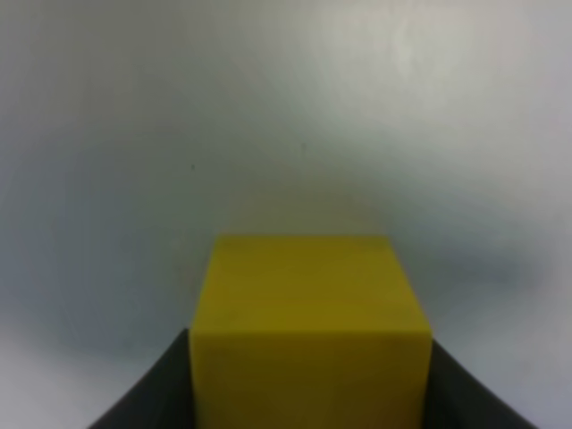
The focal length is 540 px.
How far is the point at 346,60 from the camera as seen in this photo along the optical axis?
0.113 metres

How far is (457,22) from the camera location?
11.1cm

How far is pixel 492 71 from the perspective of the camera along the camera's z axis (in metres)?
0.115

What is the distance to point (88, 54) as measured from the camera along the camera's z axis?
4.37 inches

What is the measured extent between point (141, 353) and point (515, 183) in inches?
4.06

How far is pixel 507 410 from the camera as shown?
88 millimetres

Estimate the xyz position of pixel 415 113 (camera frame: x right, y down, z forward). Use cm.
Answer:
(2.7, -2.3, 11.9)

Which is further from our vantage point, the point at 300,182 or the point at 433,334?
the point at 433,334

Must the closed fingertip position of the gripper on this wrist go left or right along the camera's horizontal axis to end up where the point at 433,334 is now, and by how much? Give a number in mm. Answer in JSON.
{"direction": "right", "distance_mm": 35}

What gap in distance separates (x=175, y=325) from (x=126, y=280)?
18 mm

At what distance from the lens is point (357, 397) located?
0.100m

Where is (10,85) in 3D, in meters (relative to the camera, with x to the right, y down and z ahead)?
(-0.058, -0.027, 0.113)

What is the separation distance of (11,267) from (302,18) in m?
0.090

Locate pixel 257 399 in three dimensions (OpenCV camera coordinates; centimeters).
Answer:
(-0.6, 3.3, 9.8)

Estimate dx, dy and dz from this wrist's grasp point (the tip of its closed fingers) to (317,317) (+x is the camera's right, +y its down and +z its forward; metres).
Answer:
(0.002, -0.011, -0.022)

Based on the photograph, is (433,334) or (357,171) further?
(433,334)

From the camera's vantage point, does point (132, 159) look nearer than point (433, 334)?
Yes

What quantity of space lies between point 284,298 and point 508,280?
6.5 centimetres

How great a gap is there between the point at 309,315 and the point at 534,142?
0.215 ft

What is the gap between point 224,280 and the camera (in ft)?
0.372

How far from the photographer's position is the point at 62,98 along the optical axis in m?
0.115

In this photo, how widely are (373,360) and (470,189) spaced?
0.167 feet

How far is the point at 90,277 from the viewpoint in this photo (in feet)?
0.440

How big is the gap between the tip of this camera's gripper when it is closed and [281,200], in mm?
35

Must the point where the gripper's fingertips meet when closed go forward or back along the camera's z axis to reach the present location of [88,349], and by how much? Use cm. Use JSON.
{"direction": "forward", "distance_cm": 2.0}
